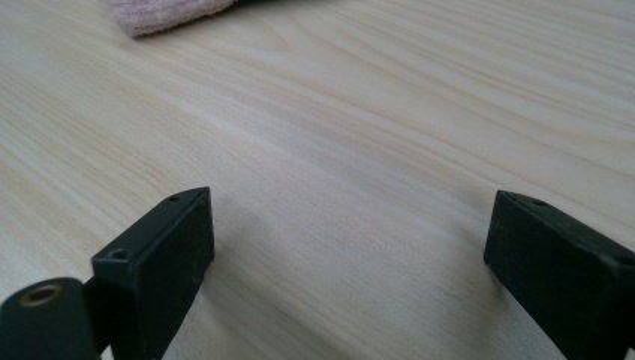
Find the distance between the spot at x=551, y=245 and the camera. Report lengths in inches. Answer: 2.7 inches.
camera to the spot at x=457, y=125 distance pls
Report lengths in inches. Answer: 4.9 inches.
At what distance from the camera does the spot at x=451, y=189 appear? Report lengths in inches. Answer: 4.4 inches.
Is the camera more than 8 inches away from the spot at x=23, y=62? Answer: No.
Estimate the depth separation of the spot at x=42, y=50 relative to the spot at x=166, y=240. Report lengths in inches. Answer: 3.1 inches.
